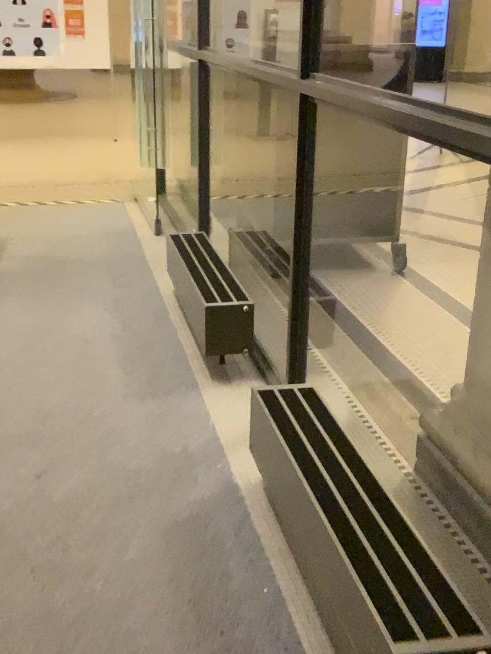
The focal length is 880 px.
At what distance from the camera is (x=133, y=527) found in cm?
243

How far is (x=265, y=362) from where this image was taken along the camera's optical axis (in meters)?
2.98

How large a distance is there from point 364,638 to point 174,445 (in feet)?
4.26

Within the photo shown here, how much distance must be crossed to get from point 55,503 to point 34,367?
1068 millimetres

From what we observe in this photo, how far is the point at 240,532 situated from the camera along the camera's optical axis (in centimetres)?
240

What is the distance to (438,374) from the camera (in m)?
3.41

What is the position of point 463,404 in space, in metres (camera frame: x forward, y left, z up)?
(2.60, -0.64, -0.23)

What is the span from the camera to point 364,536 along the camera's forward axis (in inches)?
74.7

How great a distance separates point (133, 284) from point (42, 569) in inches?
98.1

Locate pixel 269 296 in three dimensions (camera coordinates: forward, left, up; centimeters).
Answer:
(359, -10, 12)

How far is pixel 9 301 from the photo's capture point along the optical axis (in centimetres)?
428

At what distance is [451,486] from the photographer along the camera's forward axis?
2195 millimetres

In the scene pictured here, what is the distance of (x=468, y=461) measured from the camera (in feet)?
8.32

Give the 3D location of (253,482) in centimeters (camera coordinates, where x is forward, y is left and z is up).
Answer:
(265, -2, -47)

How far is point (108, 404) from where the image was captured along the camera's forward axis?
3.19 metres
